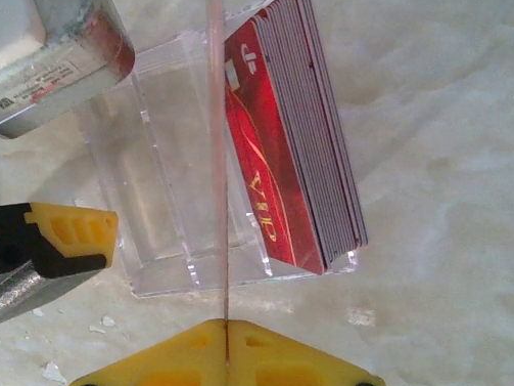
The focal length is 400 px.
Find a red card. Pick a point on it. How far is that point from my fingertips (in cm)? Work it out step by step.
Where the fingertips would meet: at (224, 341), depth ≈ 9.3 cm
Red card: at (263, 165), depth ≈ 14.7 cm
Forward = object depth - fingertip depth = 14.7 - 9.3 = 5.4 cm
Right of the fingertips ≈ 1.4 cm
Down from the fingertips ≈ -4.4 cm
Total distance = sqrt(forward^2 + right^2 + down^2) = sqrt(5.4^2 + 1.4^2 + (-4.4)^2) = 7.1 cm
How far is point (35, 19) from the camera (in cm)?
7.4
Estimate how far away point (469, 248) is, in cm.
20.2
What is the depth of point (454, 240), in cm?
20.2
